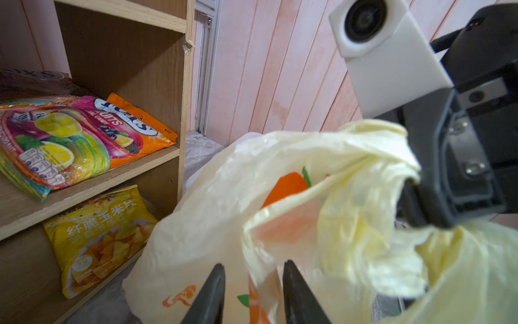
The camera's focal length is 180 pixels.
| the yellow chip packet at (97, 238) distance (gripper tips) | 29.5 centimetres |
